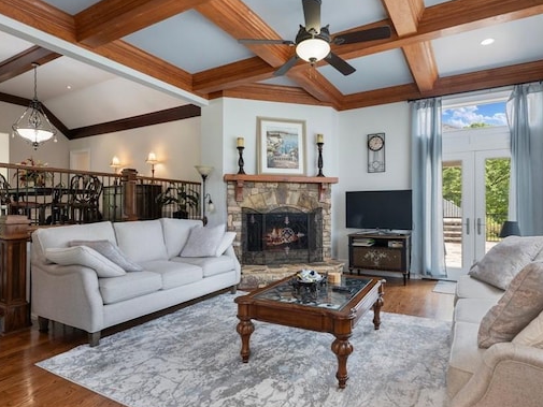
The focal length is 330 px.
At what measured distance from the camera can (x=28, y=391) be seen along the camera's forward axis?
2.21m

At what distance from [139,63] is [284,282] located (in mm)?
3432

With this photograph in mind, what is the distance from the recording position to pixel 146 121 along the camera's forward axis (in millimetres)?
7301

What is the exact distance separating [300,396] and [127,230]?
9.47 ft

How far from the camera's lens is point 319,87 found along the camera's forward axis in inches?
199

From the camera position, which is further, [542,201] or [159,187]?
[159,187]

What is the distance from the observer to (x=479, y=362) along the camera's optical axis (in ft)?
4.42

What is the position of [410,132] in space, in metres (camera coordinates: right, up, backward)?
(2.29, 1.16, -5.36)

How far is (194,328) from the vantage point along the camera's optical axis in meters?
3.22

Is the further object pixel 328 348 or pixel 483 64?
pixel 483 64

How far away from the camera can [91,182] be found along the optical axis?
517cm

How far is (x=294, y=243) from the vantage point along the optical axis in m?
5.69

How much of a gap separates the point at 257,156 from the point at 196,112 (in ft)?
6.15

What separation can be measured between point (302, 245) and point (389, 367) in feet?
11.1

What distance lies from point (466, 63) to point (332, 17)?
228cm

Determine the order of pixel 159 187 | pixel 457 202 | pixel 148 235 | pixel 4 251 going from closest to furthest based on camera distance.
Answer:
pixel 4 251, pixel 148 235, pixel 457 202, pixel 159 187

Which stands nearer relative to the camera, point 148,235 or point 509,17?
point 509,17

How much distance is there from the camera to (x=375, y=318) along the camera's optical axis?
310 centimetres

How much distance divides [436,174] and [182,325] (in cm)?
420

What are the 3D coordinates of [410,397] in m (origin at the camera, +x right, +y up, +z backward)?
(0.86, -1.21, -1.98)

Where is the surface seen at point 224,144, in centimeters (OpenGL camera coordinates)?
(-75, 95, -540)

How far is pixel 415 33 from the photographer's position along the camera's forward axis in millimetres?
3417

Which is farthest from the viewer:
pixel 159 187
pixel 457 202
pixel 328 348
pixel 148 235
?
pixel 159 187
